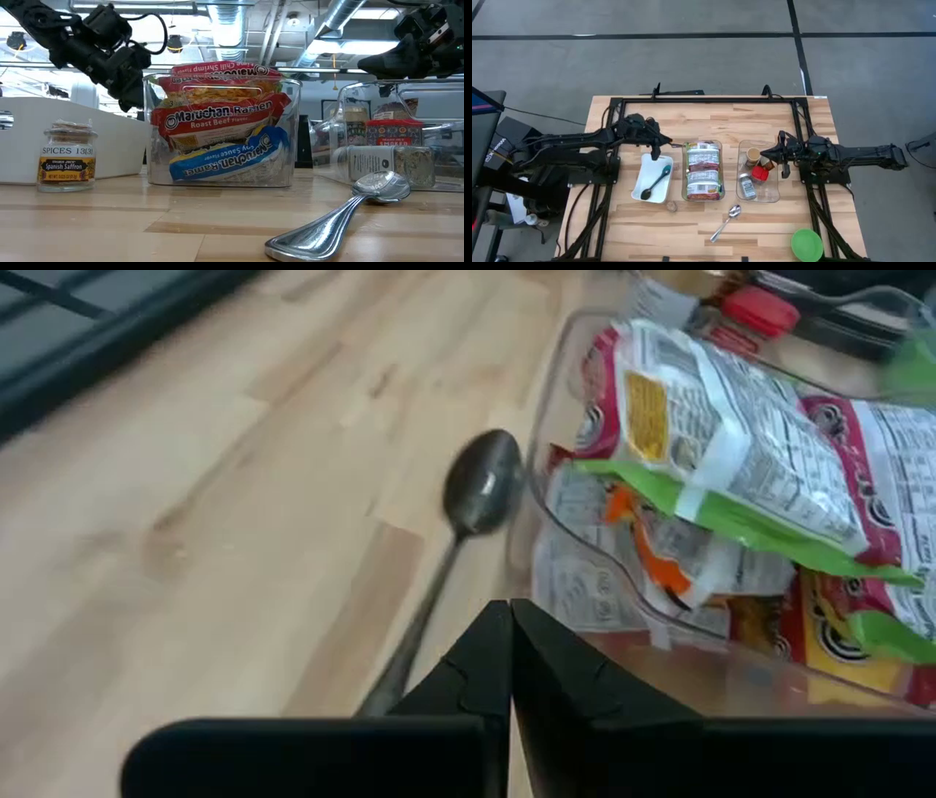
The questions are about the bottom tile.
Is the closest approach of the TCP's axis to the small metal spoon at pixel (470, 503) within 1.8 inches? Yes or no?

yes

